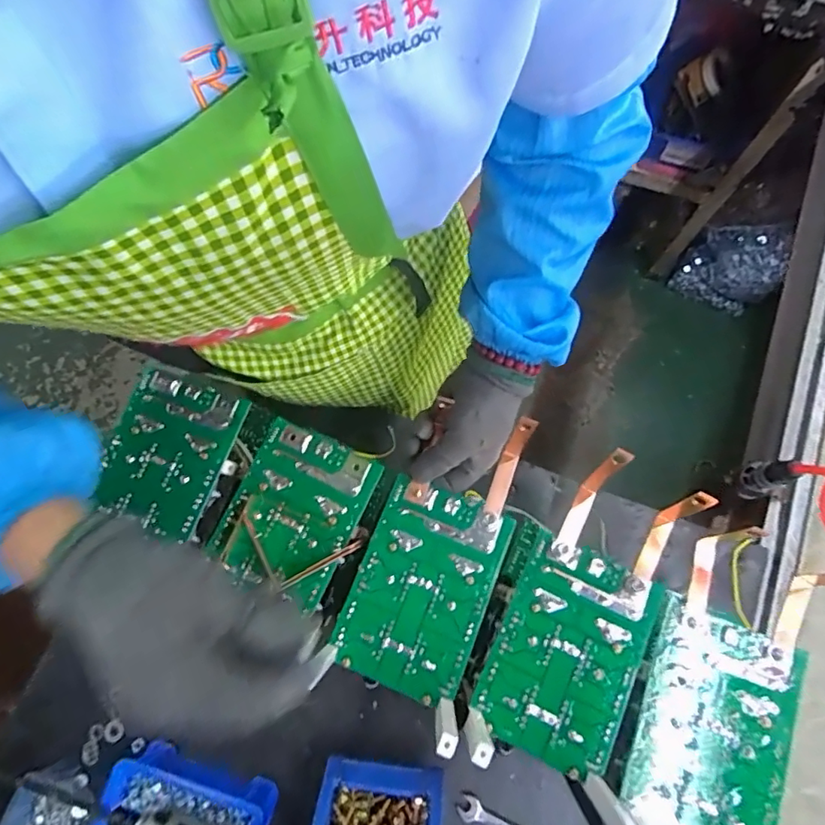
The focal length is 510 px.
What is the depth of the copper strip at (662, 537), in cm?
43.5
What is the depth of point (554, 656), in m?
0.41
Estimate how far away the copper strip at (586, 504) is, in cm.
44.7
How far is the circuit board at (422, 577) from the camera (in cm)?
43.7
